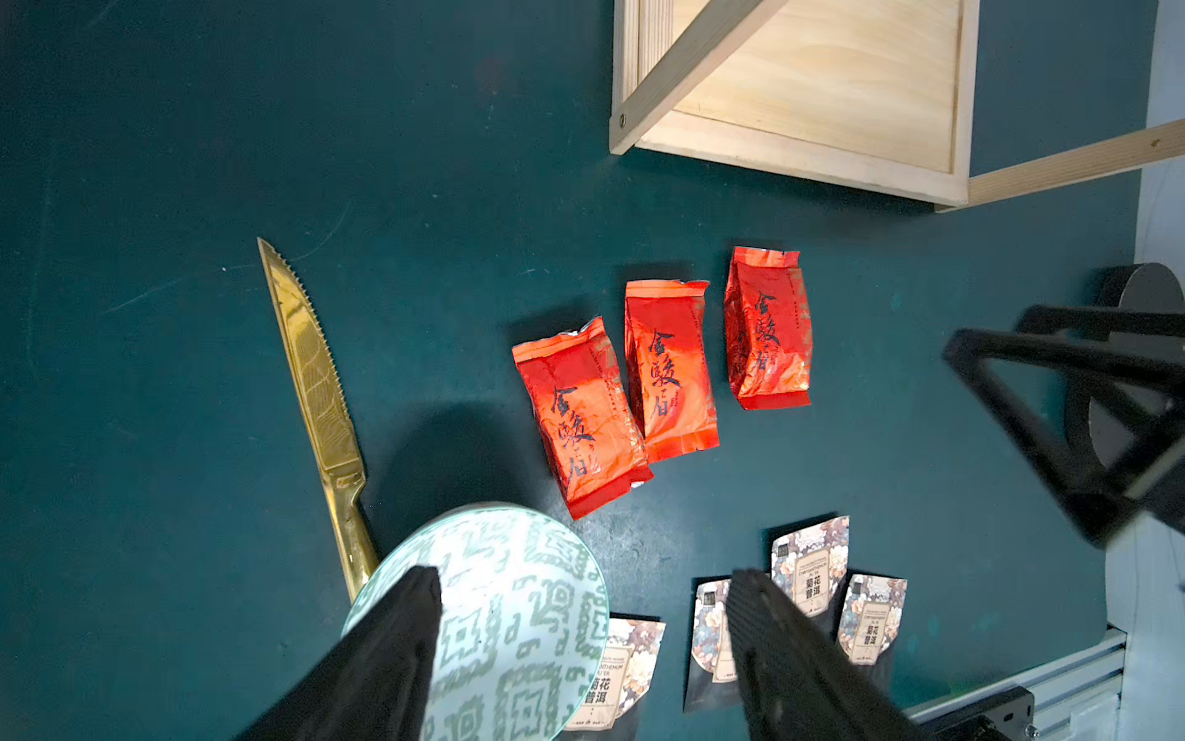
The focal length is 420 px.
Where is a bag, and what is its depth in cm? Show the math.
Location: (767, 312)
Endpoints: (725, 330), (811, 324)
Apparent size = √((811 - 725)² + (330 - 324)²) = 86 px
Actual size ≈ 5.7 cm
Distance from the camera = focal length × actual size / apparent size = 420 × 5.7 / 86 = 27.8 cm
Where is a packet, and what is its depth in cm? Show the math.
Location: (569, 372)
Endpoints: (557, 335), (613, 499)
Apparent size = √((613 - 557)² + (499 - 335)²) = 173 px
Actual size ≈ 9.2 cm
Distance from the camera = focal length × actual size / apparent size = 420 × 9.2 / 173 = 22.3 cm
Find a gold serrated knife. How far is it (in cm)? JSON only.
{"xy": [310, 361], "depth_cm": 20.3}
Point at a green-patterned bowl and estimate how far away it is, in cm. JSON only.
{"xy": [524, 595], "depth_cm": 23.3}
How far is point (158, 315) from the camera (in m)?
0.183
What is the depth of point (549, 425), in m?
0.221
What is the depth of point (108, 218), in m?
0.176
